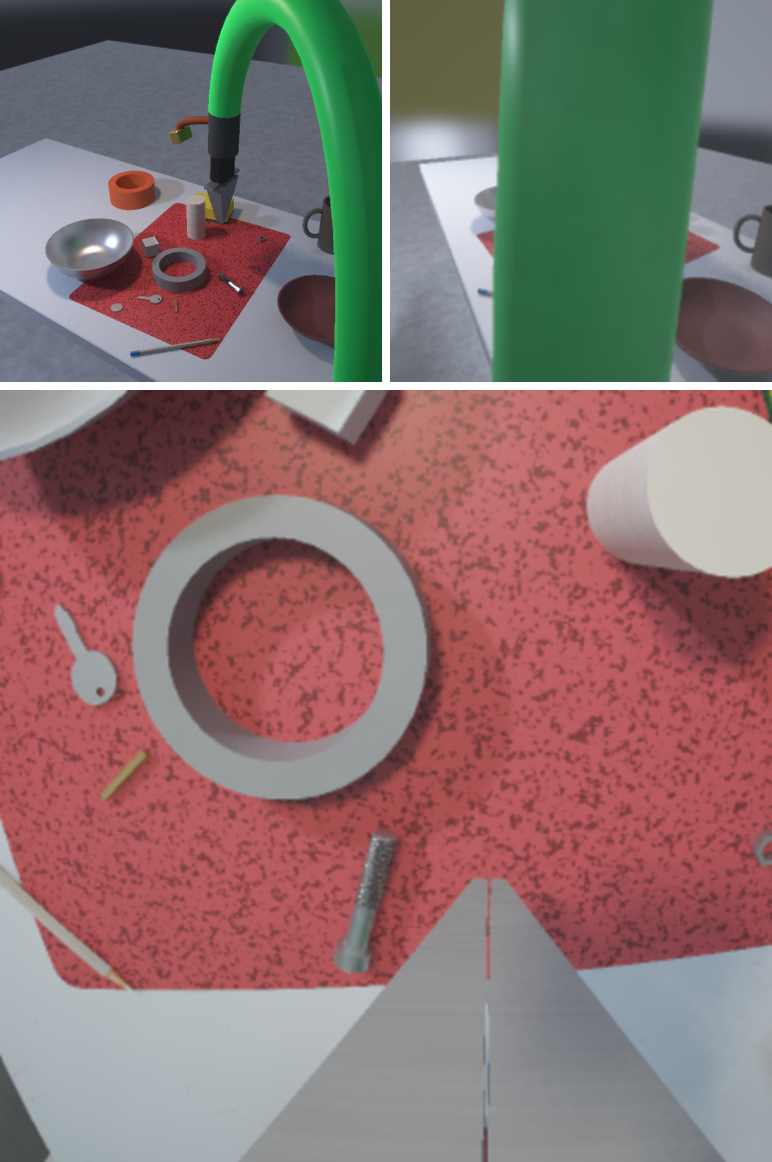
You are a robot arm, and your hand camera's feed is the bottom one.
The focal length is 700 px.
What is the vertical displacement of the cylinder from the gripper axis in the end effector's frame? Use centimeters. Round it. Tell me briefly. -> Looks like 10 centimetres up.
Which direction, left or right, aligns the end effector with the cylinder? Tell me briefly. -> Looks like right.
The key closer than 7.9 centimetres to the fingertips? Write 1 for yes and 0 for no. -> 0
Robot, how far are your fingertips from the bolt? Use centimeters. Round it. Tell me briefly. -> It's 11 centimetres.
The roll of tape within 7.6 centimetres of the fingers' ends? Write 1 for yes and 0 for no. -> 0
